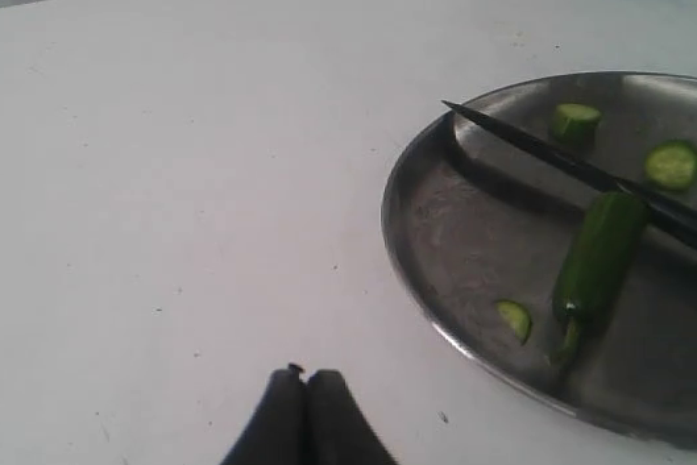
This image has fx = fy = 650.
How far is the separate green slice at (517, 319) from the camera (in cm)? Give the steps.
Physical span ≈ 1.9 cm
Edge pixels: (503, 299), (528, 333)
Span in pixels = √((528 - 503)² + (333 - 299)²) = 42 px
Distance = focal length × physical span / span in pixels = 650 × 1.9 / 42 = 29.4 cm
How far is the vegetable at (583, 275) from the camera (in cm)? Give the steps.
Physical span ≈ 2.9 cm
Edge pixels: (561, 266), (620, 290)
Span in pixels = √((620 - 561)² + (290 - 266)²) = 64 px
Distance = focal length × physical span / span in pixels = 650 × 2.9 / 64 = 29.5 cm
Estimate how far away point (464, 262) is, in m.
0.318
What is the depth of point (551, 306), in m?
0.292
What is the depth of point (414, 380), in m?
0.271
